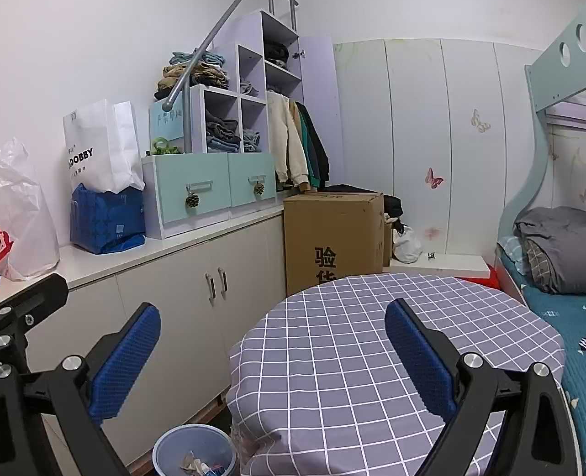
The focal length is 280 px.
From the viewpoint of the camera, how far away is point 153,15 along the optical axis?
1.00 meters

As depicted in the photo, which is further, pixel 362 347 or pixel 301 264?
pixel 301 264

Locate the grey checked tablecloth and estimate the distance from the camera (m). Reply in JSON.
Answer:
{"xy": [363, 344], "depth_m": 0.431}

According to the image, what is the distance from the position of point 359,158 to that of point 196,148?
46.31 inches

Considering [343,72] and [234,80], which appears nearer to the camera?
[234,80]

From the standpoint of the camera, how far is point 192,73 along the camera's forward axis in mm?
1006

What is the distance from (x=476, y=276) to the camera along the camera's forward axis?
139.3 cm

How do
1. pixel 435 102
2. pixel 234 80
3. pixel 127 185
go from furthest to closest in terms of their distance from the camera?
pixel 435 102
pixel 234 80
pixel 127 185

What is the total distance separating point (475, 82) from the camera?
1.34m

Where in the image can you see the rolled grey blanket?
(578, 257)

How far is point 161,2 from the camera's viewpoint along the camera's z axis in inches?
39.91

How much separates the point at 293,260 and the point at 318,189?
504 millimetres

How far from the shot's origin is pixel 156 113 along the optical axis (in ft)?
3.73

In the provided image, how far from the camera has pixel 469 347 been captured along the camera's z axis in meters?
0.37

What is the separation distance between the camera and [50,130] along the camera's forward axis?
0.73 metres

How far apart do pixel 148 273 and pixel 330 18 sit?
2.10m

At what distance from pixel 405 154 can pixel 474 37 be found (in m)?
1.05

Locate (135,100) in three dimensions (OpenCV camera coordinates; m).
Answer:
(-0.737, -0.648, 1.060)

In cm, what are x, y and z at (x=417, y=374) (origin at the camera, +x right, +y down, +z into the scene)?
(4.4, 4.8, 8.4)
